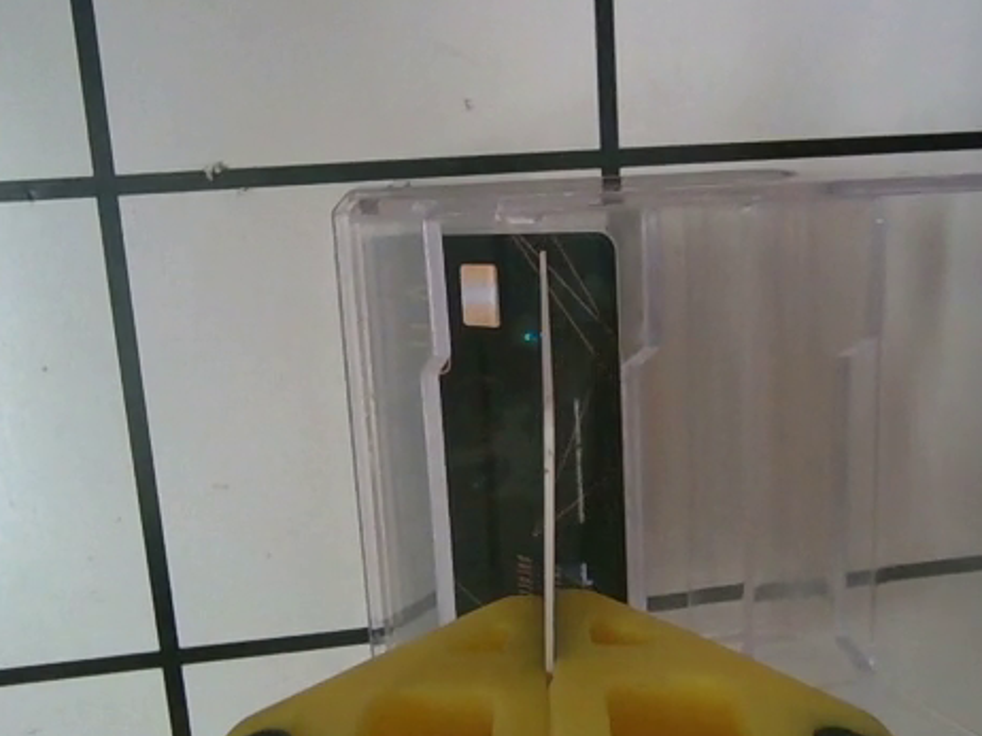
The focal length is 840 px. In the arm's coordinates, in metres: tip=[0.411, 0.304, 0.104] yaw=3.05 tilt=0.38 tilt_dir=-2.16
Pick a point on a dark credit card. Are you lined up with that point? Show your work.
Dark credit card: pixel (494, 379)
Where the gripper would land: (484, 485)
Error right in the image ≈ 0.002 m
Error up in the image ≈ 0.019 m
Image right, in the arm's axes = (cos(yaw), sin(yaw)) = (cos(3.05), sin(3.05)) = (-0.996, 0.091)
Image up, in the arm's axes = (-sin(yaw), cos(yaw)) = (-0.091, -0.996)
Move = error right · image right + error up · image up = 0.002 · (-0.996, 0.091) + 0.019 · (-0.091, -0.996) = (-0.004, -0.019) m
Target = tip + move = (0.411, 0.304) + (-0.004, -0.019) = (0.407, 0.285) m
Length of the move = √((-0.004)² + (-0.019)²) = 0.019 m
Lined up (within 0.02 m)? 0.019 < 0.02, so yes
